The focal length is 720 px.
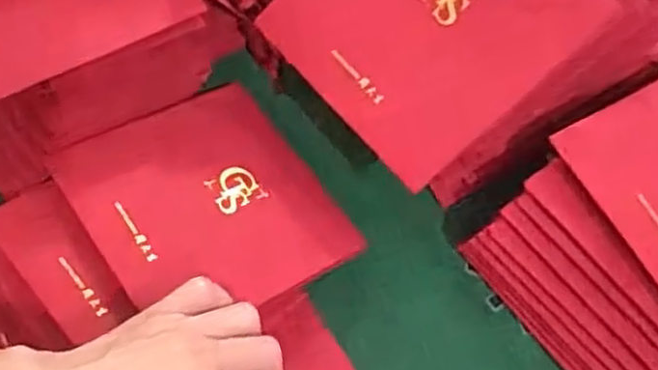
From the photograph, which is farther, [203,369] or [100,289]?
[100,289]

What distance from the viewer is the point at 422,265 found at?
1.487ft

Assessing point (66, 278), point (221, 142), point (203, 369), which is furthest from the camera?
point (221, 142)

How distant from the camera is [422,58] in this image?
412 millimetres

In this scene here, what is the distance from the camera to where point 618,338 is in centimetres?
40.6

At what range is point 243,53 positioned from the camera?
477 millimetres

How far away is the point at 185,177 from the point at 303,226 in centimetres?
7.6

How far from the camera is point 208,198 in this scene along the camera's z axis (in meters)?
0.422

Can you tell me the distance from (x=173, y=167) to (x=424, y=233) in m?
0.160

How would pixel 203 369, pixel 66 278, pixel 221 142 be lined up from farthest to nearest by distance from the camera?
pixel 221 142 → pixel 66 278 → pixel 203 369

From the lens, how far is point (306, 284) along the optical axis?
42.9cm

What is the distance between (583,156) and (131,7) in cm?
26.2

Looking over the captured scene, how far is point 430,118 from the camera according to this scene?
407mm

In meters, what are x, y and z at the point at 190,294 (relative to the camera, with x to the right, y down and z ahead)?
(-0.069, 0.054, 0.348)

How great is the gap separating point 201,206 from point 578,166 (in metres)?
0.208

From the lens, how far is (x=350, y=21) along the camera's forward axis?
0.421m

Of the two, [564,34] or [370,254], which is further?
[370,254]

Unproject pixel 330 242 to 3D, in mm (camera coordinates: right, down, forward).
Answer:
(0, 35, 432)

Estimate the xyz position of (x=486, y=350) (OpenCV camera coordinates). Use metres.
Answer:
(0.094, 0.101, 0.446)

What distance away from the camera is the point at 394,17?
417 mm

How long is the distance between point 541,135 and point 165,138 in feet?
0.739

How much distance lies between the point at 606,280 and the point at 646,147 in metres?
0.075

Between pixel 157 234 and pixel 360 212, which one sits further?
pixel 360 212
